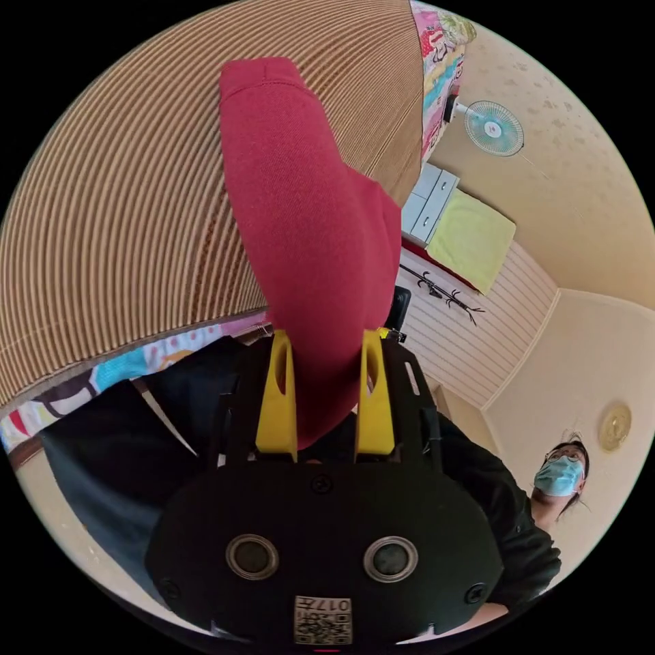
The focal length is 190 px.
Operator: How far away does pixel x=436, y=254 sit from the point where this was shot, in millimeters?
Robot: Pixel x=436, y=254 appears at a camera distance of 2190 mm.
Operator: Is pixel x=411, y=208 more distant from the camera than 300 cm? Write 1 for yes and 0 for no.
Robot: 0
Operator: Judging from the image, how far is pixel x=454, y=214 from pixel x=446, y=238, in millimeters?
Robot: The segment joining pixel x=454, y=214 and pixel x=446, y=238 has a length of 352 mm.
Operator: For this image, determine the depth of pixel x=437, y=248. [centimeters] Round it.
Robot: From the lens, pixel x=437, y=248 is about 216 cm away.
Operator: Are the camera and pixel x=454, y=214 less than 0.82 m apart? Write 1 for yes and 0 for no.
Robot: 0
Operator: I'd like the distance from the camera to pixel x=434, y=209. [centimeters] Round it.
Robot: Pixel x=434, y=209 appears at a camera distance of 180 cm.
